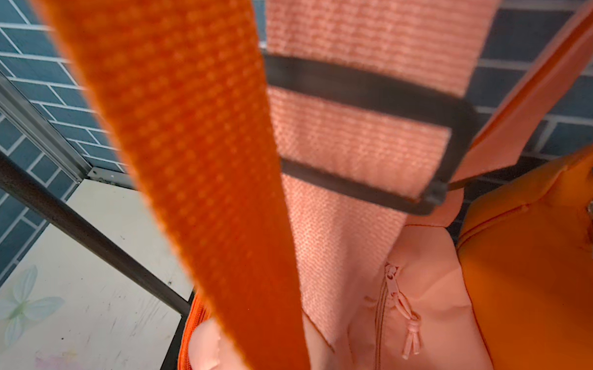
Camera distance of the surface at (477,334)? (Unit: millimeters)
It's 282 mm away.
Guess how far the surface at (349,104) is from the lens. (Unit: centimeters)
The depth is 6.6 cm.
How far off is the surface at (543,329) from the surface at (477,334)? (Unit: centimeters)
Somewhere around 6.1 cm.
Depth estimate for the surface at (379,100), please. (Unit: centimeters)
Around 6.4 cm.
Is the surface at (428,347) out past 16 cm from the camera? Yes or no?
yes
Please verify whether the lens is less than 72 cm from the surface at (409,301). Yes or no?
yes
